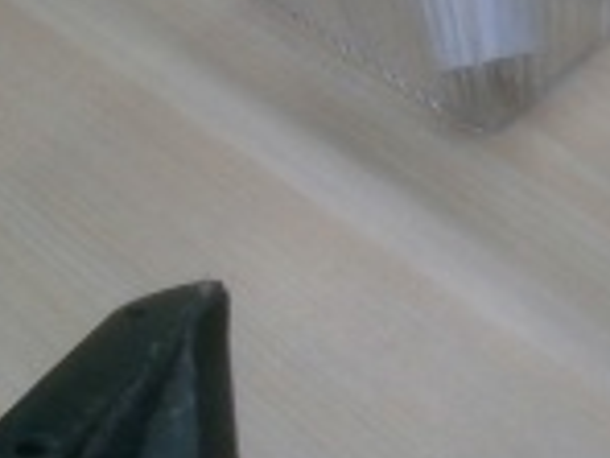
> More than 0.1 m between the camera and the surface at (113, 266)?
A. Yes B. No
A.
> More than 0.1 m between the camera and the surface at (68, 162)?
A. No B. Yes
B.
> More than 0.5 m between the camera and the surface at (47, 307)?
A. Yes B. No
B.
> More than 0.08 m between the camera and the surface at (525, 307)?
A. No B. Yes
B.
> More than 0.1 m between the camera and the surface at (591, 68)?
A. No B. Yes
B.
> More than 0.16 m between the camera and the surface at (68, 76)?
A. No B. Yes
B.
